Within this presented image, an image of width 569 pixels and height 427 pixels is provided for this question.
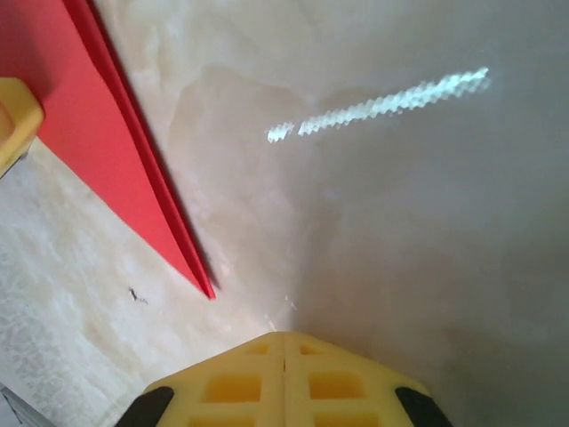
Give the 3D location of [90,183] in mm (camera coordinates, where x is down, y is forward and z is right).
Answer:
(-12, 125, -70)

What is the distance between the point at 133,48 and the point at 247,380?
3.27 inches

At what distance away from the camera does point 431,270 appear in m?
0.065

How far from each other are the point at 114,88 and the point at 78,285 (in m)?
0.118

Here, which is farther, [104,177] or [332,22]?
[104,177]

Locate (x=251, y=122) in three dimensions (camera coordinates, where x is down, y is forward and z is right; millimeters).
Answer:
(-20, 75, -7)

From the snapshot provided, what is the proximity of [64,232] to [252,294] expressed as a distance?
11.1 centimetres

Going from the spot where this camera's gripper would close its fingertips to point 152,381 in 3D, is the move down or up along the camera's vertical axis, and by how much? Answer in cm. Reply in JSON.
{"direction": "down", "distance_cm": 4.3}

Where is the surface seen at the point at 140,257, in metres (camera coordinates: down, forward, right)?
(0.015, 0.126, -0.052)

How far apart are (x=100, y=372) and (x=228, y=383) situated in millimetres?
181

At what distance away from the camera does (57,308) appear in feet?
0.689

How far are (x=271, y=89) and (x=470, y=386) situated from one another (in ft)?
0.234

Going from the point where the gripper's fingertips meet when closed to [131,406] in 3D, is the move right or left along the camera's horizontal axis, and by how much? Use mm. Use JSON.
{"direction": "left", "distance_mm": 26}

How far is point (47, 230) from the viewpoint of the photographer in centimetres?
17.0

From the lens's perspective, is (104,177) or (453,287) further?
(104,177)

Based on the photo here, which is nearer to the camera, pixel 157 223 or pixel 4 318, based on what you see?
pixel 157 223

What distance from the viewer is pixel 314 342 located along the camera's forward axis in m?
0.083

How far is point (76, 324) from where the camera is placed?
201 mm

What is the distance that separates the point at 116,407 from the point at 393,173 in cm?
24.3

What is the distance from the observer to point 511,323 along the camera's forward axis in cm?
6.0

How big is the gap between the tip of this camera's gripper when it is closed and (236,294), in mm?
21

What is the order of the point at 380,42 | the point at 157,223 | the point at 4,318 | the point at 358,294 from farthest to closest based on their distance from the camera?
the point at 4,318 → the point at 157,223 → the point at 358,294 → the point at 380,42

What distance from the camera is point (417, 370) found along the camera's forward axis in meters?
0.075

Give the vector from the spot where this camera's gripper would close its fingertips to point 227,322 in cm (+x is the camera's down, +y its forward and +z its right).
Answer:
(-0.2, 1.7, -1.9)

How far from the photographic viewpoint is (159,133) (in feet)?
0.308

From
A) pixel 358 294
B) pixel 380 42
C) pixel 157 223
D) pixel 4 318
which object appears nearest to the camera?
pixel 380 42

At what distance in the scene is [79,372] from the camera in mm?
240
